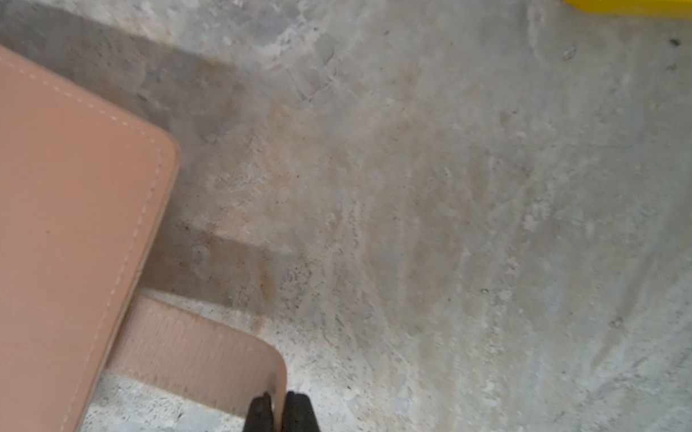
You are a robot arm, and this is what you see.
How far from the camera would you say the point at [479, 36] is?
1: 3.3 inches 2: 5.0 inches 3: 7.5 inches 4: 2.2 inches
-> 2
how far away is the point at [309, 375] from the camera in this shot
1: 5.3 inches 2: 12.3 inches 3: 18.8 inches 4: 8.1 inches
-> 1
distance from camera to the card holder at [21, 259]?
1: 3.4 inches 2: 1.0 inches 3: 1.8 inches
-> 1
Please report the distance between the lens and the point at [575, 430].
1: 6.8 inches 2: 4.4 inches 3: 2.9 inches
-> 1
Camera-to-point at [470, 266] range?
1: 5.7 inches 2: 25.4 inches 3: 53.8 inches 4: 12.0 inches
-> 1
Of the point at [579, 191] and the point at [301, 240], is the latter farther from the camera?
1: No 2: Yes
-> 1
